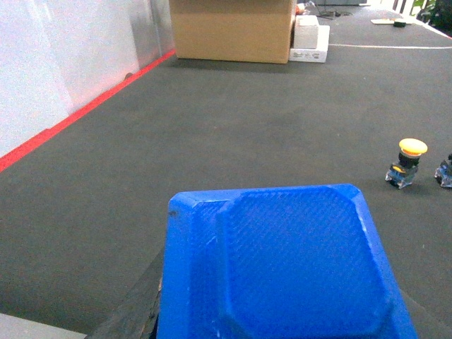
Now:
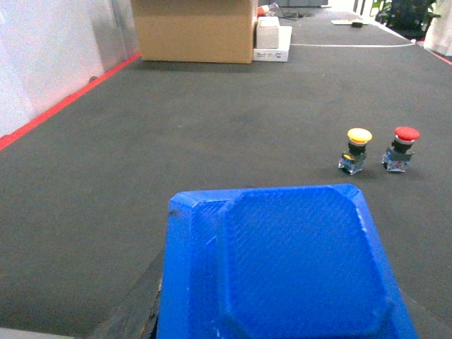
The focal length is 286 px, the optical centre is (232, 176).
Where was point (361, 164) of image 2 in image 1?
[412, 178]
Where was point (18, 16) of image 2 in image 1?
[63, 13]
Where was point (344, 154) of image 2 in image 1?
[393, 165]
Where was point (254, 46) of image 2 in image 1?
[291, 46]
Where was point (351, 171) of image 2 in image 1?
[400, 184]
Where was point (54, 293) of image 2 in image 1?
[89, 295]
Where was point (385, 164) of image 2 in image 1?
[438, 178]
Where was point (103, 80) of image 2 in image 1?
[138, 77]
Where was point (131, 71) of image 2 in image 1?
[165, 69]
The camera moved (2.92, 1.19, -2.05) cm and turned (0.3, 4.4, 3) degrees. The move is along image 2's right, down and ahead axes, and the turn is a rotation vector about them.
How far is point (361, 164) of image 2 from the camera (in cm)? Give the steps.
In image 1: (412, 178)
Lens distortion: small
Corrected for the turn = (412, 178) rotated by (-0.3, -4.4, -3) degrees = (383, 171)
Shift in x = 383 - 361 = 22 px
Pixels from centre = 383 - 232 = 151 px
Depth = (focal length * move right - pixels from centre * move ahead) / shift = (286 * 2.92 - 151 * (-2.05)) / 22 = (835.12 - (-309.55)) / 22 = 1144.67 / 22 = 52.0 cm
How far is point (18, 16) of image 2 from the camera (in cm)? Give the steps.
In image 1: (63, 13)
Lens distortion: small
Corrected for the turn = (63, 13) rotated by (-0.3, -4.4, -3) degrees = (24, 17)
Shift in x = 24 - 18 = 6 px, too small to triangulate
Estimated depth: about 71.9 cm
